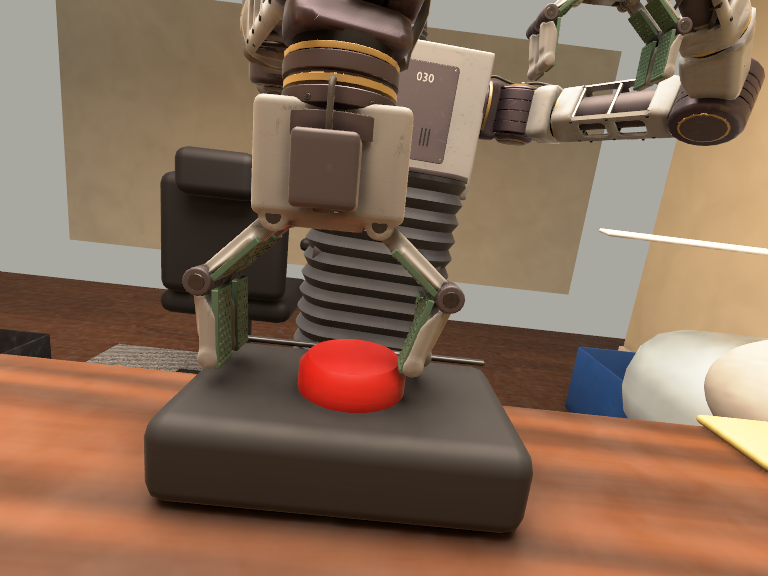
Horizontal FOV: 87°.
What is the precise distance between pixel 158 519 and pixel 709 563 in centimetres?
28.3

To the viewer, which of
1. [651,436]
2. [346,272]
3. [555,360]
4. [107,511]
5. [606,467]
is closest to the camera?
[107,511]

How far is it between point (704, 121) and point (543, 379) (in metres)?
1.91

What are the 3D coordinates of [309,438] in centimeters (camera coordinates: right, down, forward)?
(-3.7, 7.4, 20.1)

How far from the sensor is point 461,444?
206 mm

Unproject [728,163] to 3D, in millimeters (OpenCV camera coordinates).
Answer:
(1793, -648, 2112)

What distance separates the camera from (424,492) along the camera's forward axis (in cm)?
20.2

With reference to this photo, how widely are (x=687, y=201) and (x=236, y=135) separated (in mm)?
4227

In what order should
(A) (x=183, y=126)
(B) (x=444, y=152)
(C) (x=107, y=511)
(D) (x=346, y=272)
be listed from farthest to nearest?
(A) (x=183, y=126) > (B) (x=444, y=152) > (D) (x=346, y=272) > (C) (x=107, y=511)

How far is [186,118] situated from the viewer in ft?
14.77

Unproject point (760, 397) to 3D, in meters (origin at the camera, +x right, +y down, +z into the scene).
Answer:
(0.616, 0.179, 0.664)

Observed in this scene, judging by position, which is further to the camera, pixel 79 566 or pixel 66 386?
pixel 66 386

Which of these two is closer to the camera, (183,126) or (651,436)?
(651,436)

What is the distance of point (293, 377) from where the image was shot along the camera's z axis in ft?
0.84

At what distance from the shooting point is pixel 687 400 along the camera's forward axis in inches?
41.82

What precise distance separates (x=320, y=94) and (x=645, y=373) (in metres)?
1.37

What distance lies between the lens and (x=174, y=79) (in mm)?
4413

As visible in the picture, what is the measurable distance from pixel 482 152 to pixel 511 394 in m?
3.28

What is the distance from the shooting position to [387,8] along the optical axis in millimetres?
208

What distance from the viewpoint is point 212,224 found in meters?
1.37

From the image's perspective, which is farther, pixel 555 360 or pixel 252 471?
pixel 555 360

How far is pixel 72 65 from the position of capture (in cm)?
438.2

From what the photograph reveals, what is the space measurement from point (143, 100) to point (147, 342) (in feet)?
11.59
